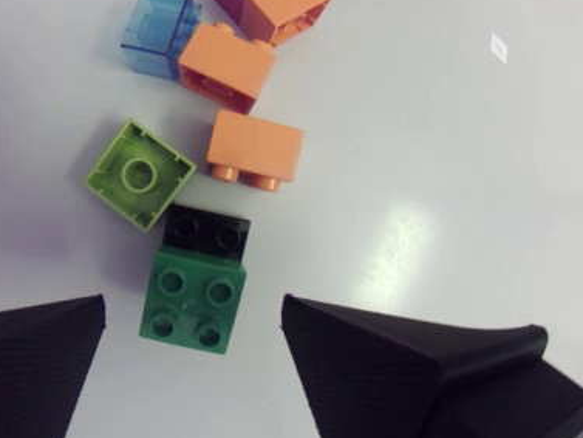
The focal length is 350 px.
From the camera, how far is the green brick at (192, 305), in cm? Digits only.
11.1
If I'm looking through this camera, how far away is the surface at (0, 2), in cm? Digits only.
11.1
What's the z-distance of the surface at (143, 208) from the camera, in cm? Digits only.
12.7
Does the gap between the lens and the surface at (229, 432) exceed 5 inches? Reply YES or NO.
YES
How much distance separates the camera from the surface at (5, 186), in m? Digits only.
0.123
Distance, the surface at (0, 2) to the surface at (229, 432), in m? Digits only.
0.264
